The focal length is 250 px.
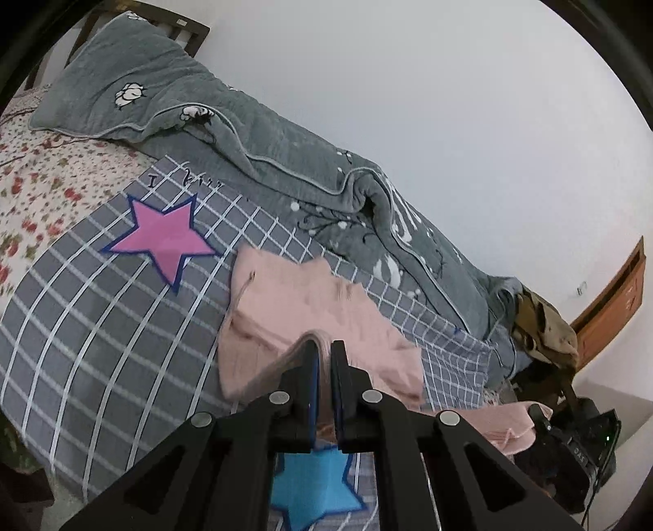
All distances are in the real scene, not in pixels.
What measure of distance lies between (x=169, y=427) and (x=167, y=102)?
0.55m

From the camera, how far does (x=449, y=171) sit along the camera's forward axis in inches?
30.74

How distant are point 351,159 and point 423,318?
0.45 m

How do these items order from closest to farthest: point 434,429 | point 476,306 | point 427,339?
point 434,429
point 427,339
point 476,306

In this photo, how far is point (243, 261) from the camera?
1.186 ft

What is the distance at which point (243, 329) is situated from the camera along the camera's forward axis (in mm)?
289

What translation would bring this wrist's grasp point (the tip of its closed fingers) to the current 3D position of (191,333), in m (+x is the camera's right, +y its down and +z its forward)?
(-0.144, 0.020, 0.117)

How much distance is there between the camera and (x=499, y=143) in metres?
0.68

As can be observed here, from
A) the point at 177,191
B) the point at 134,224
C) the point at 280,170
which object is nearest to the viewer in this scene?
the point at 134,224

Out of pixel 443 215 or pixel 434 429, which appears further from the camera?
pixel 443 215

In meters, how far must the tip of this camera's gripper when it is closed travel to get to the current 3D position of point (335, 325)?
0.28

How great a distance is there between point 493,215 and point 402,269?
617 millimetres

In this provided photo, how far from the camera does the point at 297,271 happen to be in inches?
17.74

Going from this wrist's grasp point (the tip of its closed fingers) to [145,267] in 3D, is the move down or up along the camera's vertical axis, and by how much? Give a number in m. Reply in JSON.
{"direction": "up", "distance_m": 0.055}

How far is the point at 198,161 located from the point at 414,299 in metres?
0.58

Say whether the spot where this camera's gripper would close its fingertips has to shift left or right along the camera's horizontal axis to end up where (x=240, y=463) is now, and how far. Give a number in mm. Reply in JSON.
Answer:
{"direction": "left", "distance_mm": 21}

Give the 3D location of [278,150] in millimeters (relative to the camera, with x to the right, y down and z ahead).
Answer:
(-95, -283, 477)

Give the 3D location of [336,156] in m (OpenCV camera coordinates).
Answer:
(0.033, -0.315, 0.566)

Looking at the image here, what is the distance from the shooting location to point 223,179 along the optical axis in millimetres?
435

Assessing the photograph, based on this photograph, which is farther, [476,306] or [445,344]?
[476,306]

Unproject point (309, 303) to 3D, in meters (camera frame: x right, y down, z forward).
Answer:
(-0.022, 0.031, 0.406)

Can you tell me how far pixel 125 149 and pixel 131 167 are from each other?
8.2 centimetres

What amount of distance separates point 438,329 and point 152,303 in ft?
2.08

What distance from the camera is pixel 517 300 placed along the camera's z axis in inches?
24.93

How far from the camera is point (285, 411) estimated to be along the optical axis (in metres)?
0.07

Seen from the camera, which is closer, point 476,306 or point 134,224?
point 134,224

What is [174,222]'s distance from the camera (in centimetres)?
32.4
